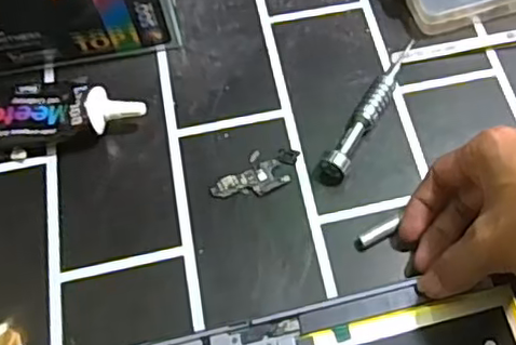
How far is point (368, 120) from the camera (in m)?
0.40
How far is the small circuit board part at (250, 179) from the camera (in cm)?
38.2
